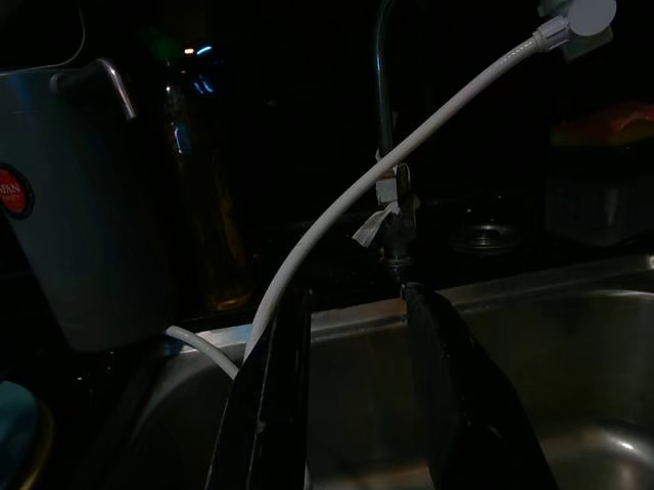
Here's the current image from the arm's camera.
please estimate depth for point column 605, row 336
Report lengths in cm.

Looks like 43.1 centimetres.

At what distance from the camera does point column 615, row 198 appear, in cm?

It's 43.3 centimetres away.

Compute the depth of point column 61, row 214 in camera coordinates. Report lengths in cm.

34.1 centimetres, roughly.

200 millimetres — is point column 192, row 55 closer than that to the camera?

Nope.

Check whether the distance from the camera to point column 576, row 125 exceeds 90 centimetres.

Nope.

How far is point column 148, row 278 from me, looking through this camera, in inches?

The camera is 15.5 inches from point column 148, row 278.

